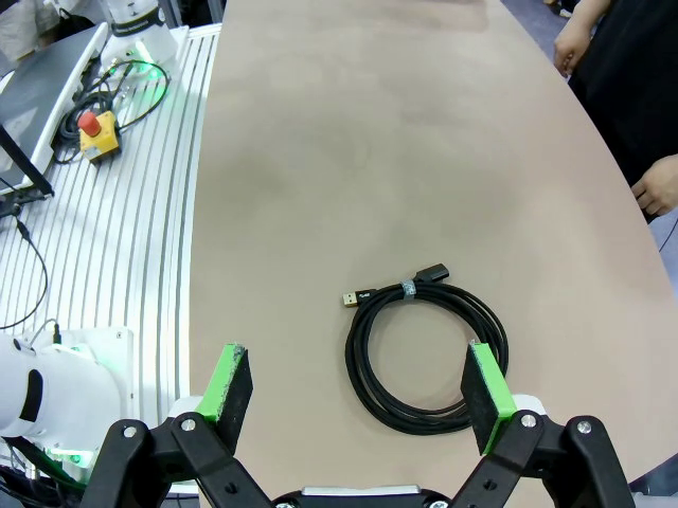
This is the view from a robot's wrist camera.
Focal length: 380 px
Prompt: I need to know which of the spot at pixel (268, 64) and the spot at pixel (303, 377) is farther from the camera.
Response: spot at pixel (268, 64)

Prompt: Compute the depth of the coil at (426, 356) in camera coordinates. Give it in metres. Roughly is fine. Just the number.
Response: 0.35

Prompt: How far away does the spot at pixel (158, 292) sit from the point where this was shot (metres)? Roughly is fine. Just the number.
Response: 0.54

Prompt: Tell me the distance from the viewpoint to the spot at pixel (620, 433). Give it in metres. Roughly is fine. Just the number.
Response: 0.31

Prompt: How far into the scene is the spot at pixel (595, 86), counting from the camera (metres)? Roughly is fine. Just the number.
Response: 0.59

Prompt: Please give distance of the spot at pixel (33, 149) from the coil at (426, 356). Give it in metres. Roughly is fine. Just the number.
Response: 0.85

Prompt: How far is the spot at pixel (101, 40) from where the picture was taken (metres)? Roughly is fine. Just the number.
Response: 0.80

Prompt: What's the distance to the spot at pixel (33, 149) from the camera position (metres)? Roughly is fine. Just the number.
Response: 0.60

